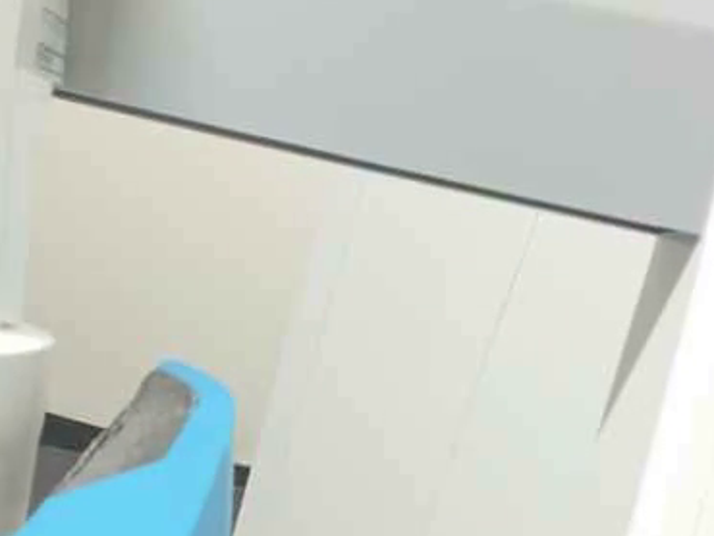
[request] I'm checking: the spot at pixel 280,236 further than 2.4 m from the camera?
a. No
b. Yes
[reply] a. No
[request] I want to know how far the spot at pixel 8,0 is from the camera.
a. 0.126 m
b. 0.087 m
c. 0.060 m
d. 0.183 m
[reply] a. 0.126 m
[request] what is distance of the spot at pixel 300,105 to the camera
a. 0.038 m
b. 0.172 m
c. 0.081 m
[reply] b. 0.172 m
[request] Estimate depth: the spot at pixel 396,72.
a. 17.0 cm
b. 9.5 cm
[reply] a. 17.0 cm
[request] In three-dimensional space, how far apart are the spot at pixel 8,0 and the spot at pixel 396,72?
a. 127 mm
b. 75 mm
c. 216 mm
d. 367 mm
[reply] b. 75 mm
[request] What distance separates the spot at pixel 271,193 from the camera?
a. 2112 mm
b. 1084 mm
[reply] b. 1084 mm
